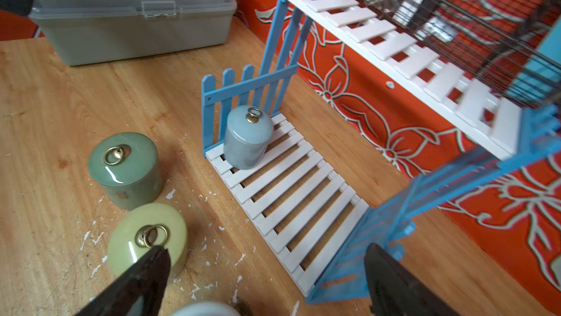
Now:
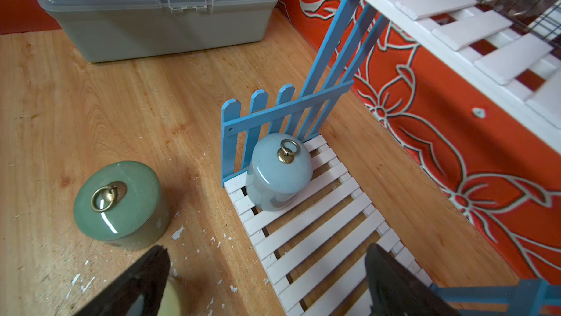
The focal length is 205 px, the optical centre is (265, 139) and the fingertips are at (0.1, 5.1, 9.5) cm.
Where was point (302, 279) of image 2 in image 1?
[274, 213]
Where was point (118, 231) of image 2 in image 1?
[128, 180]
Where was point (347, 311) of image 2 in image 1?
[309, 231]
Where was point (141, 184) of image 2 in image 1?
[142, 146]
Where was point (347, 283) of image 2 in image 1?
[307, 213]
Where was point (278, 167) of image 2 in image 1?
[248, 127]
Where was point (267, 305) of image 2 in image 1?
[249, 236]
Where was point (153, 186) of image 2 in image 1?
[151, 147]
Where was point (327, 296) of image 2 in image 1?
[293, 223]
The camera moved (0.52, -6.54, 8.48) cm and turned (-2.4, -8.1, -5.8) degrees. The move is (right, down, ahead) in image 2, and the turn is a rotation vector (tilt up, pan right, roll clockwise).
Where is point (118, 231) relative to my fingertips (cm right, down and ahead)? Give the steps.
Match in image 1: (128, 180)
Lens distortion: small
With the camera's turn undone = (128, 180) rotated by (2.4, 8.1, 5.8) degrees = (165, 157)
Shift in y = 157 - 231 = -74 px
Pixels from centre = 157 - 139 = 18 px
Depth = (focal length * move down - pixels from centre * move ahead) / shift = (205 * (-6.54) - 18 * 8.48) / (-74) = (-1340.7 - 152.64) / (-74) = -1493.34 / (-74) = 20.2 cm
Right of the camera ~ -14.5 cm
Down from the camera ~ 8.5 cm
From the fingertips = (right, down, depth) - fingertips = (-14.5, 8.5, 20.2) - (0.1, 5.1, 9.5) = (-14.6, 3.4, 10.7) cm
Between the fingers? no
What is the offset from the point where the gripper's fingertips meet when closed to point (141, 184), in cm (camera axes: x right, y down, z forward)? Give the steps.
Match in image 1: (142, 146)
Lens distortion: small
With the camera's turn undone = (142, 146) rotated by (2.4, 8.1, 5.8) degrees = (179, 127)
Shift in y = 127 - 184 = -57 px
Pixels from centre = 127 - 139 = -12 px
Depth = (focal length * move down - pixels from centre * move ahead) / shift = (205 * (-6.54) - (-12) * 8.48) / (-57) = (-1340.7 - (-101.76)) / (-57) = -1238.94 / (-57) = 21.7 cm
Right of the camera ~ -13.1 cm
Down from the camera ~ 4.5 cm
From the fingertips = (right, down, depth) - fingertips = (-13.1, 4.5, 21.7) - (0.1, 5.1, 9.5) = (-13.2, -0.6, 12.2) cm
Between the fingers? no
